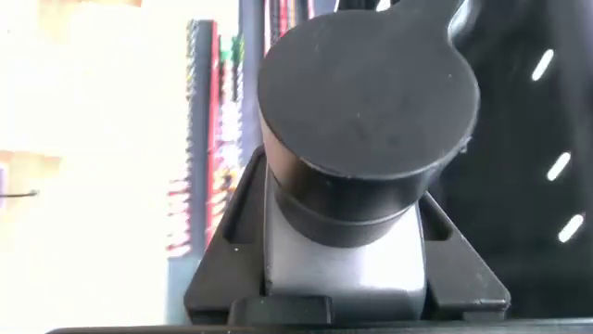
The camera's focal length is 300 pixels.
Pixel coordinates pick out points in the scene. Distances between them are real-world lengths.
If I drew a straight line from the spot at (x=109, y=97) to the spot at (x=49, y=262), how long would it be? 384 millimeters
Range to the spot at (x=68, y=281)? 630 millimeters
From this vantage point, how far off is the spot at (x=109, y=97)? 720 millimeters
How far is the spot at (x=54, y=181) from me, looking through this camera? 663 millimeters
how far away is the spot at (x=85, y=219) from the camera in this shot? 658 millimeters
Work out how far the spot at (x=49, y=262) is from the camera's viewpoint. 631 millimeters
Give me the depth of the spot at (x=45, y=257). 632 millimeters
